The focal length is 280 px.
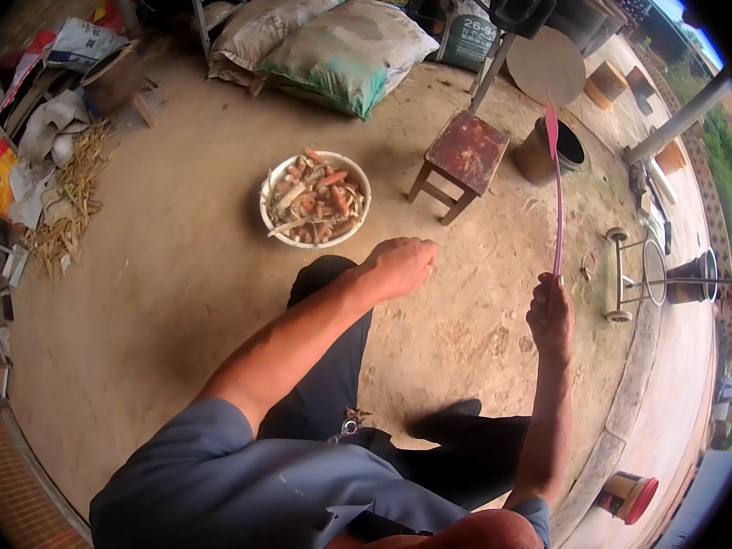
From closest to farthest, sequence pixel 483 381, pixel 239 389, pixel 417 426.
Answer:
1. pixel 239 389
2. pixel 417 426
3. pixel 483 381

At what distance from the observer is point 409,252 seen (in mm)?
387

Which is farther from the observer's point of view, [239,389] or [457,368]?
[457,368]

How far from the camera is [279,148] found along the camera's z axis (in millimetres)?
991

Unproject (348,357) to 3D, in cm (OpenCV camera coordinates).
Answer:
(-2.6, 12.7, 41.6)

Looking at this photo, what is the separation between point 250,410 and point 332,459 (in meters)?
0.122

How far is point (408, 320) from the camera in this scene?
91.2cm

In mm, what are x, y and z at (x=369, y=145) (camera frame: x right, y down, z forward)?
(18, -509, 1033)

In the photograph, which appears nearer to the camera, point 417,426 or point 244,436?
point 244,436

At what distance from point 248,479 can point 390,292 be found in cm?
27.1

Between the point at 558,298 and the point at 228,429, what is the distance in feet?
1.661

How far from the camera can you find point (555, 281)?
0.407 metres

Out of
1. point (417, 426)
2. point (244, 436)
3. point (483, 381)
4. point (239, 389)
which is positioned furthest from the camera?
point (483, 381)

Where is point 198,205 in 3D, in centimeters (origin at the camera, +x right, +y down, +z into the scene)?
(-63.0, -26.3, 90.5)

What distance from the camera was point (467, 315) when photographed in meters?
0.945

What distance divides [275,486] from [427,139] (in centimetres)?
120.1

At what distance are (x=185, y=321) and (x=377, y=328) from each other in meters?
0.667

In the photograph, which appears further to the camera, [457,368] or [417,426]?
[457,368]

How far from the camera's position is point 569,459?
2.896 ft

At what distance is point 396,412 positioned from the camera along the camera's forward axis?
0.854 metres

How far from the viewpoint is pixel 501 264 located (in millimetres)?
998

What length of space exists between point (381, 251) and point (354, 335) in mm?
131

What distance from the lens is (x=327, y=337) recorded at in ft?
1.127
